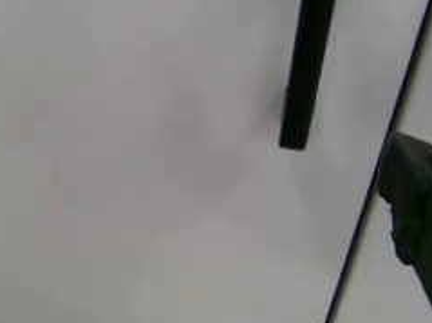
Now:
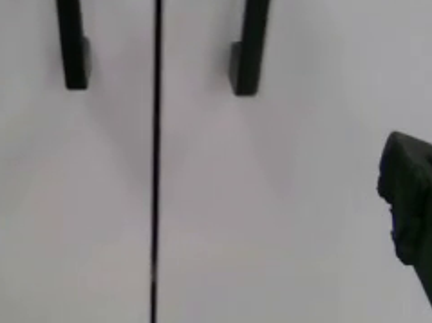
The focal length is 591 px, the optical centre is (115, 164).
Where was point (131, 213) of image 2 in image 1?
[311, 281]
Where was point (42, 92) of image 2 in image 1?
[244, 136]
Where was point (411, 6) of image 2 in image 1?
out of view
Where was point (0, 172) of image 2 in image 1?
[174, 210]
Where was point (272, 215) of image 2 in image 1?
out of view
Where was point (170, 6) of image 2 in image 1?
out of view
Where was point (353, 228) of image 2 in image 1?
out of view
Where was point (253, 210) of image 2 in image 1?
out of view
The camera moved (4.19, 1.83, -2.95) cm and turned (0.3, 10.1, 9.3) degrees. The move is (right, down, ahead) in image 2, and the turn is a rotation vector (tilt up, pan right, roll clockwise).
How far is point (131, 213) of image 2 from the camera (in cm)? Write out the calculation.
Same point in image 1: (311, 281)
Lens distortion: small
With the camera's turn undone = (311, 281) rotated by (-0.3, -10.1, -9.3) degrees = (217, 255)
Shift in x = 217 - 131 = 86 px
Pixels from centre = 217 - 115 = 102 px
Depth = (focal length × move right - pixels from centre × move ahead) / shift = (591 × 4.19 - 102 × (-2.95)) / 86 = (2476.29 - (-300.9)) / 86 = 2777.19 / 86 = 32.3 cm
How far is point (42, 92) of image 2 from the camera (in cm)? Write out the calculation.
Same point in image 1: (244, 136)
Lens distortion: small
With the camera's turn undone = (244, 136) rotated by (-0.3, -10.1, -9.3) degrees = (132, 128)
Shift in x = 132 - 42 = 90 px
Pixels from centre = 132 - 115 = 17 px
Depth = (focal length × move right - pixels from centre × move ahead) / shift = (591 × 4.19 - 17 × (-2.95)) / 90 = (2476.29 - (-50.15)) / 90 = 2526.44 / 90 = 28.1 cm
